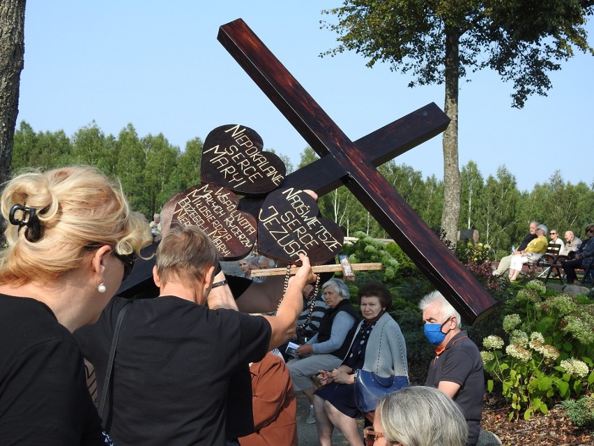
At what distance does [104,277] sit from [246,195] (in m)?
1.85

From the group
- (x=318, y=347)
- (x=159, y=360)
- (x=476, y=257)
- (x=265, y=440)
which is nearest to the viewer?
(x=159, y=360)

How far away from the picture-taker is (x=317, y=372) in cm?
551

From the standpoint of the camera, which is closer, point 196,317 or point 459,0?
point 196,317

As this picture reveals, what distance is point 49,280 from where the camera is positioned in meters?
1.46

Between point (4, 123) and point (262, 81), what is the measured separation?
1.70 metres

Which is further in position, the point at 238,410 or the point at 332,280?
the point at 332,280

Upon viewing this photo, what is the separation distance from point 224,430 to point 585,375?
4033 millimetres

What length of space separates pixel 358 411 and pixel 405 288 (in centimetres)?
467

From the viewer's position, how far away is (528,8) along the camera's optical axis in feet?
37.2

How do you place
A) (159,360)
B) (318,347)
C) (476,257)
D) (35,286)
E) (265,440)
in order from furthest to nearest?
(476,257), (318,347), (265,440), (159,360), (35,286)

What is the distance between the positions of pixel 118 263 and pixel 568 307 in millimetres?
4962

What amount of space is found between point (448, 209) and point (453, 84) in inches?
100

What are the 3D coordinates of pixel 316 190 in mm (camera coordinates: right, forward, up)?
(106, 3455, 178)

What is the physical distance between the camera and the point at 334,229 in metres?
3.04

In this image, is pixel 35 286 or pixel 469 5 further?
pixel 469 5

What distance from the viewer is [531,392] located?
543 centimetres

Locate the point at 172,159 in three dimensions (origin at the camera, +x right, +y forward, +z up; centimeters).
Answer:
(-807, 4038, 412)

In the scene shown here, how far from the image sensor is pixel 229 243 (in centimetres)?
313

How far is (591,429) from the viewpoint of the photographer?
5.04 m

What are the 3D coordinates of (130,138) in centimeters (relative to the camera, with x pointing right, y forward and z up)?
(-1107, 4144, 562)

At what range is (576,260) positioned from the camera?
1190 cm

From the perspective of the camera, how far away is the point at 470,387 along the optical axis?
360 cm
